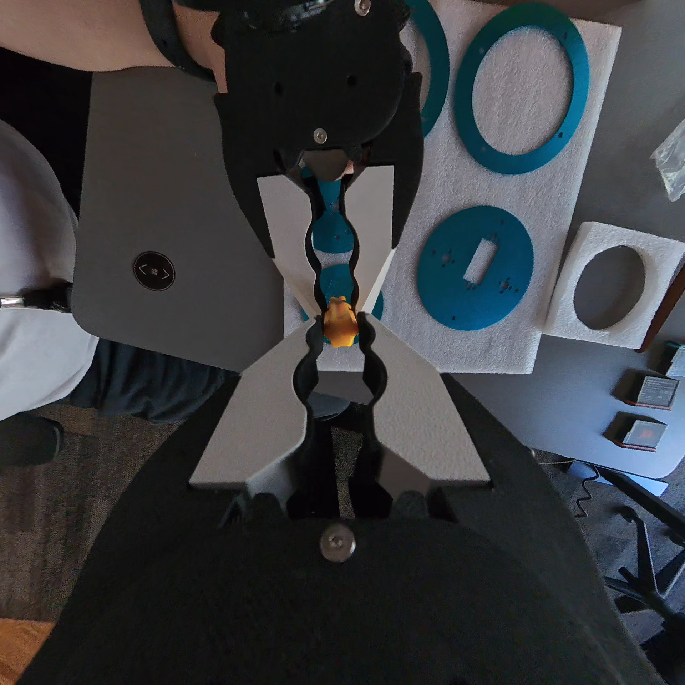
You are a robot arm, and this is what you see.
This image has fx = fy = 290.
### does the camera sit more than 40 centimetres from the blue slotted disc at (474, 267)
No.

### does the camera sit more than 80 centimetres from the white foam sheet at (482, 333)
No.

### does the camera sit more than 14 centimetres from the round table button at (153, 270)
Yes.

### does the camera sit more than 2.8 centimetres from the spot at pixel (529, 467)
Yes.

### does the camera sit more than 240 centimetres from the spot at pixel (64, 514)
No.

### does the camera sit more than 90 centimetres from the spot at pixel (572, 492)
Yes.

